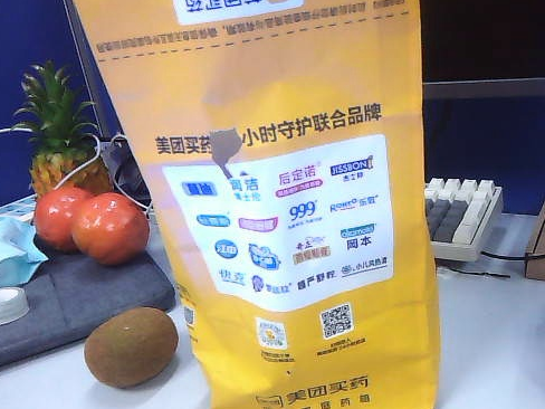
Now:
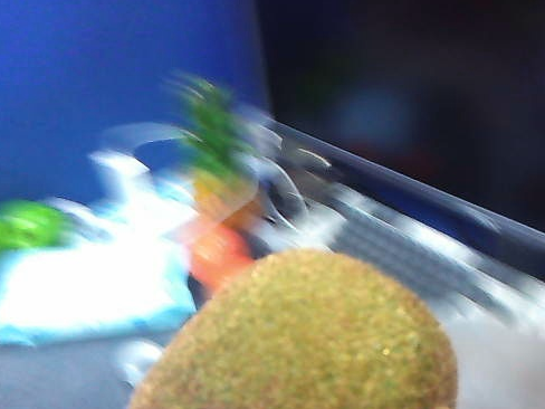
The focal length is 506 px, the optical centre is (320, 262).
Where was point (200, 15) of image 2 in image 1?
[28, 39]
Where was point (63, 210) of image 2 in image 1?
out of view
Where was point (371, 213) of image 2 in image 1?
hidden
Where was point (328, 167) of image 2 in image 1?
hidden
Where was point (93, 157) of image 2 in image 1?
out of view
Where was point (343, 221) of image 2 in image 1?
hidden
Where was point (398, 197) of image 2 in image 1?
hidden
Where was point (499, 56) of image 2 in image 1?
out of view
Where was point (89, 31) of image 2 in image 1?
out of view
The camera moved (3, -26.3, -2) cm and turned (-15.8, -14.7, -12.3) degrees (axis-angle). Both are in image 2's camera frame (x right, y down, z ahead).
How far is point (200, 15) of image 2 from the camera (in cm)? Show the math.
In image 1: (28, 39)
Lens distortion: small
With the camera's turn undone = (28, 39) rotated by (15.8, 14.7, 12.3) degrees = (216, -172)
Parallax in y = -172 - 15 = -187 px
Pixels from centre = -172 - 262 = -434 px
Depth = (focal length * move down - pixels from centre * move ahead) / parallax = (506 * (-26.3) - (-434) * (-2)) / (-187) = (-13307.8 - 868) / (-187) = -14175.8 / (-187) = 75.8 cm
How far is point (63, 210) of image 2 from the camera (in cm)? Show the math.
In image 1: out of view, so can't triangulate
Depth by eye ~ 73.2 cm
